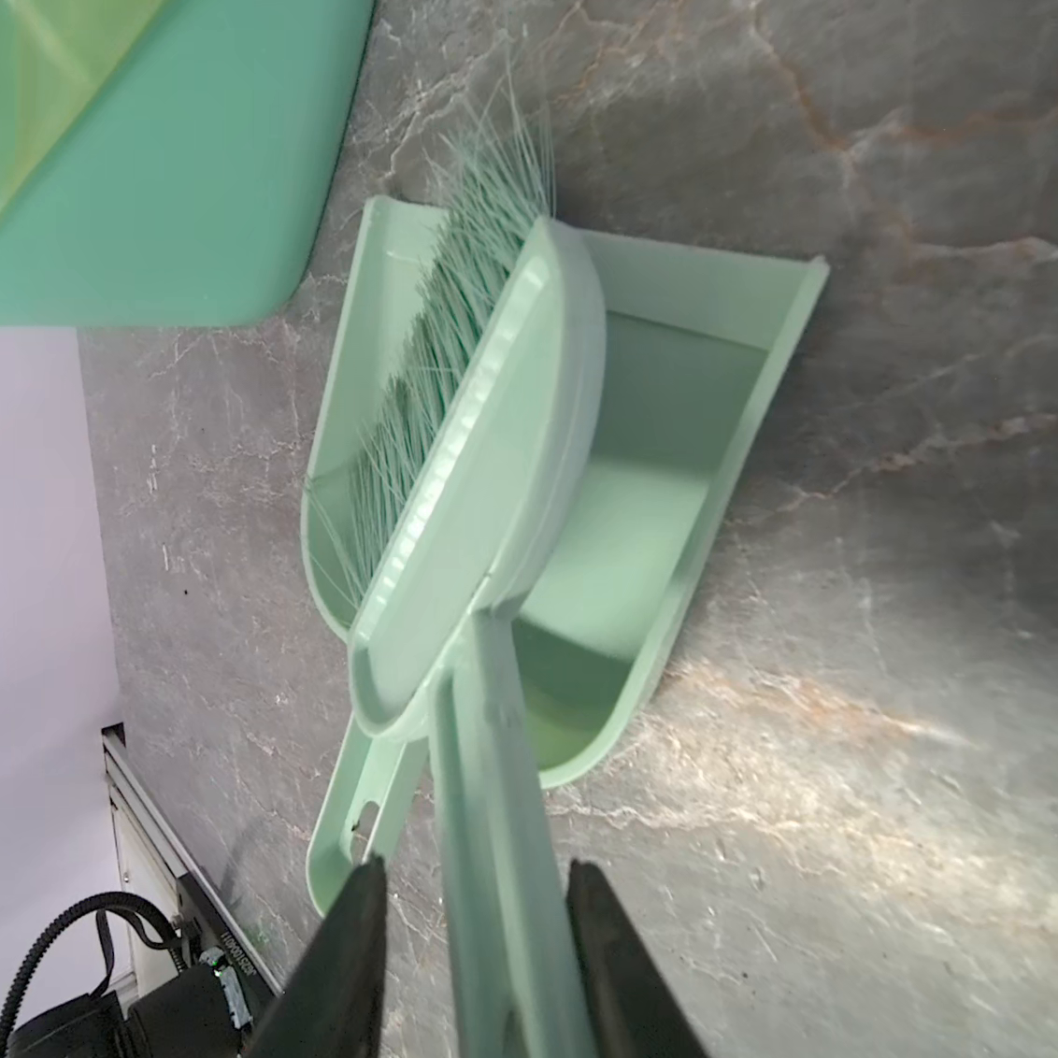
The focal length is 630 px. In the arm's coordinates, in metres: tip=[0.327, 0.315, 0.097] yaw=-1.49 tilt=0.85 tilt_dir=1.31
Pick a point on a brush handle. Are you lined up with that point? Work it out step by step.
Brush handle: pixel (516, 975)
Where the gripper would land if it went straight down: (466, 899)
Error right in the image ~ 0.016 m
Error up in the image ~ 0.005 m (measured parallel to the ground, though from here the point appears below the landing spot)
Image right, in the arm's axes = (cos(yaw), sin(yaw)) = (cos(-1.49), sin(-1.49)) = (0.081, -0.997)
Image up, in the arm's axes = (-sin(yaw), cos(yaw)) = (0.997, 0.081)
Move = error right * image right + error up * image up = 0.016 * (0.081, -0.997) + 0.005 * (0.997, 0.081) = (0.006, -0.016) m
Goal = tip + move = (0.327, 0.315) + (0.006, -0.016) = (0.333, 0.299) m
Distance to move = sqrt(0.006**2 + (-0.016)**2) = 0.017 m
Lined up (within 0.02 m)? 0.017 < 0.02, so yes
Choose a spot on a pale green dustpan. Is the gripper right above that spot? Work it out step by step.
Pale green dustpan: pixel (709, 313)
Where the gripper would land if it went straight down: (466, 899)
Error right in the image ~ -0.008 m (measured parallel to the ground, though from here the point appears right of the landing spot)
Error up in the image ~ 0.085 m
Image right, in the arm's axes = (cos(yaw), sin(yaw)) = (cos(-1.49), sin(-1.49)) = (0.081, -0.997)
Image up, in the arm's axes = (-sin(yaw), cos(yaw)) = (0.997, 0.081)
Move = error right * image right + error up * image up = -0.008 * (0.081, -0.997) + 0.085 * (0.997, 0.081) = (0.084, 0.015) m
Goal = tip + move = (0.327, 0.315) + (0.084, 0.015) = (0.411, 0.330) m
Distance to move = sqrt(0.084**2 + 0.015**2) = 0.085 m
Lined up (within 0.02 m)? 0.085 >= 0.02, so no
